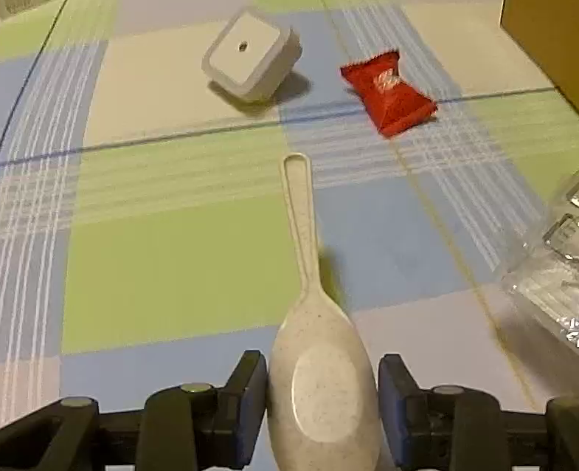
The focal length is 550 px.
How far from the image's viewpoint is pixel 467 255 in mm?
296

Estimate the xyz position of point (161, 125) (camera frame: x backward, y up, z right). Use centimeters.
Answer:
(-38.7, 7.9, -9.3)

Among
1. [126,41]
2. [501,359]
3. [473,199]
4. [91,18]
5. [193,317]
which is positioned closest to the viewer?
[501,359]

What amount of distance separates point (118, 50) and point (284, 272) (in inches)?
11.94

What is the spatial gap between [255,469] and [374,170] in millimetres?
206

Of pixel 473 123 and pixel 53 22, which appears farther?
pixel 53 22

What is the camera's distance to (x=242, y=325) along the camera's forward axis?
0.883ft

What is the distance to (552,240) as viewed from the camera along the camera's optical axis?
220 millimetres

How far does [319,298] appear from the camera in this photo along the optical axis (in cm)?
16.8

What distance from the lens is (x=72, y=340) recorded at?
26.4cm

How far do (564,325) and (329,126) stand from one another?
0.747ft

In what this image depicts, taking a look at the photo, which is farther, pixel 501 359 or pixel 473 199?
pixel 473 199

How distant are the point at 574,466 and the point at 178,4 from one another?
56.4cm

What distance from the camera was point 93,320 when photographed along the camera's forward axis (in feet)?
0.896

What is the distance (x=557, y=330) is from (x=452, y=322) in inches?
2.53

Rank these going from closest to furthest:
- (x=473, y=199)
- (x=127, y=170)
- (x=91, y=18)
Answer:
1. (x=473, y=199)
2. (x=127, y=170)
3. (x=91, y=18)

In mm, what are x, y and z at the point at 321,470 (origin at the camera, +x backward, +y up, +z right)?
(-135, -62, 8)

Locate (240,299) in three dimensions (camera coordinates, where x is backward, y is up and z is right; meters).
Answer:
(-0.280, -0.032, -0.025)

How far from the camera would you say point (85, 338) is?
265 mm

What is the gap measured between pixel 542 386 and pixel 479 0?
45.4 cm

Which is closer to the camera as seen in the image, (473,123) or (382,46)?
(473,123)

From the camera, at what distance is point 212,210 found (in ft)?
1.076

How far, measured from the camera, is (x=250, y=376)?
0.132 meters
